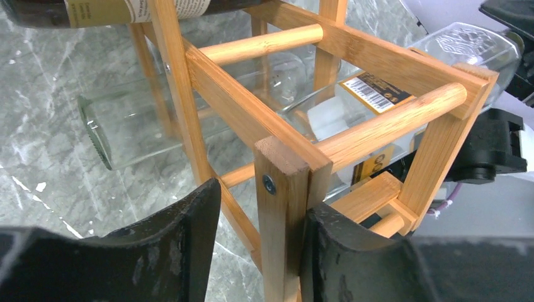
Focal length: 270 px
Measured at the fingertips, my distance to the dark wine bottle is 5.3 in.
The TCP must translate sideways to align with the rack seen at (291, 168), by 0.6 in to the right.
